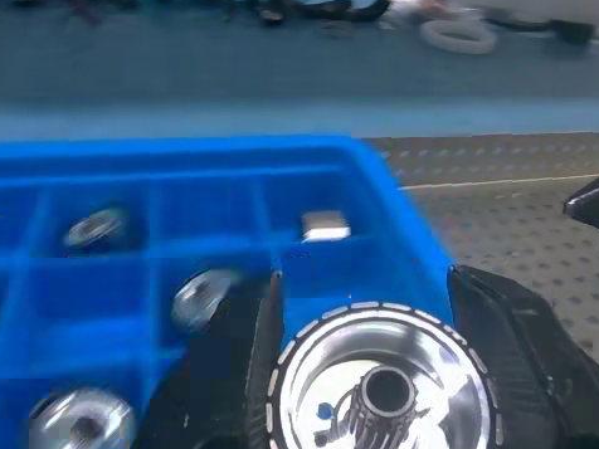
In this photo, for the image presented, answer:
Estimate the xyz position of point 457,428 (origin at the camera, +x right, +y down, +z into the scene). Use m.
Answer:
(0.025, 0.033, 0.077)

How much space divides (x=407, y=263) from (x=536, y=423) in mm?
137

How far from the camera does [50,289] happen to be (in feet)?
0.670

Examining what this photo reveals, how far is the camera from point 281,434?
0.248 feet

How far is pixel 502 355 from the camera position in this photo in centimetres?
7.8

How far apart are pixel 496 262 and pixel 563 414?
251mm

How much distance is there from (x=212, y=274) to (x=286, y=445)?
0.475 ft

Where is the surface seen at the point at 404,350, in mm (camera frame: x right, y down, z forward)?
(18, 22, 85)

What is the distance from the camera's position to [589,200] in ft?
0.529

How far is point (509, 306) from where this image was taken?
0.266ft

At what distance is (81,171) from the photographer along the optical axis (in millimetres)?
241

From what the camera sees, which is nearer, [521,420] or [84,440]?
[521,420]

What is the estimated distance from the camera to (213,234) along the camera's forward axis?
25.5 cm

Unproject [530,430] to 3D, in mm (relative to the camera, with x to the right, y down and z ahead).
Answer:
(33, 29, 68)

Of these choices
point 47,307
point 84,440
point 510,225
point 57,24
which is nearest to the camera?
point 84,440

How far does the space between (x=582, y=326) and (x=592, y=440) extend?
0.232 m

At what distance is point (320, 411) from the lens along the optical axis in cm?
8.1

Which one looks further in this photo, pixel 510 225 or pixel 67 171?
pixel 510 225

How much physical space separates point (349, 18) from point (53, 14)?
39.0 centimetres

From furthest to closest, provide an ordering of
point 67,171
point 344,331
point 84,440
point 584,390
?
point 67,171 > point 84,440 > point 344,331 > point 584,390

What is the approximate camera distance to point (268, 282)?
0.320 feet

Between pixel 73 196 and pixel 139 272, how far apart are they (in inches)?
2.40

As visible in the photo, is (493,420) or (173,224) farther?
(173,224)
